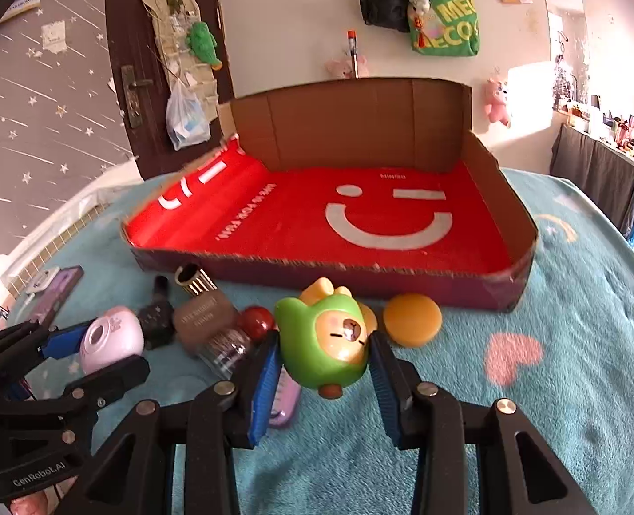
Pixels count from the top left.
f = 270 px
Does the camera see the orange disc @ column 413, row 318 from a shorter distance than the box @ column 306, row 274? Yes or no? yes
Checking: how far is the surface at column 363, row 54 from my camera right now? 1047 millimetres
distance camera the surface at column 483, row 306 166 millimetres
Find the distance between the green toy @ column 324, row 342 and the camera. 99 millimetres
